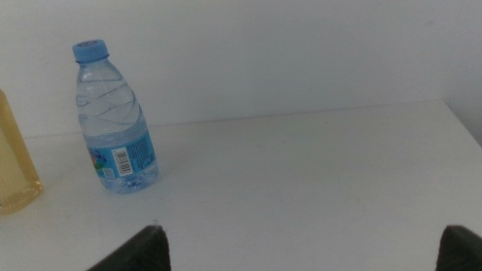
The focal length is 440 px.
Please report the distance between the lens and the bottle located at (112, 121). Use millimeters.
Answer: Around 462 millimeters.
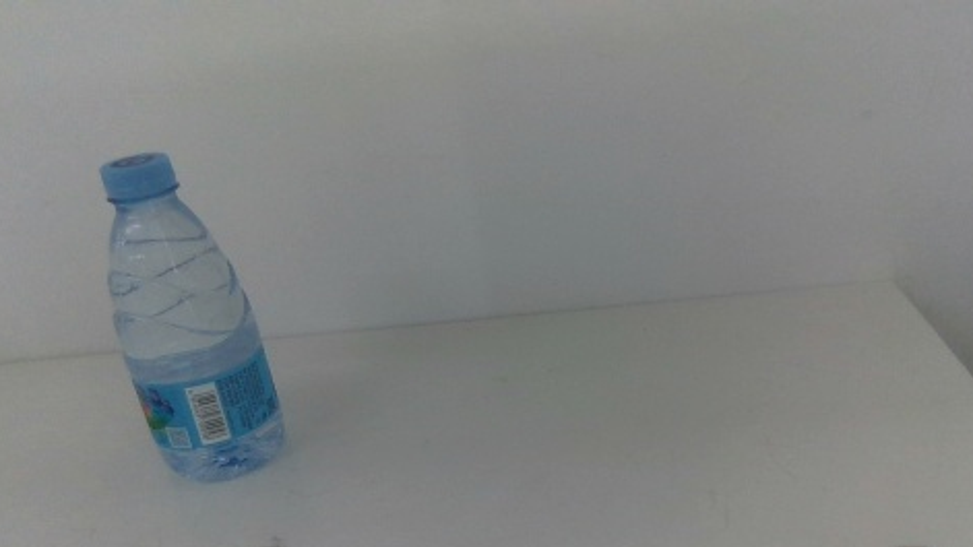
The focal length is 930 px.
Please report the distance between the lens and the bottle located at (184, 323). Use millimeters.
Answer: Around 459 millimeters.
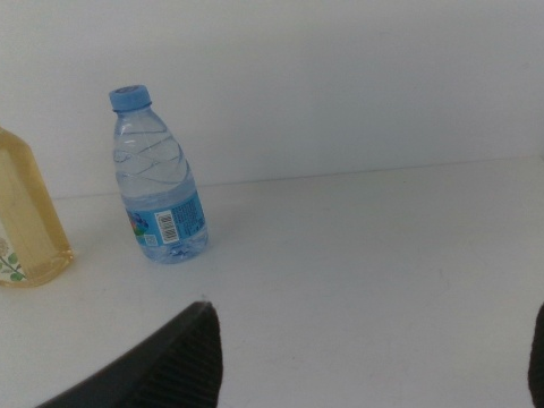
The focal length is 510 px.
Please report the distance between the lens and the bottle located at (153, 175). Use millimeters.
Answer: Around 459 millimeters.
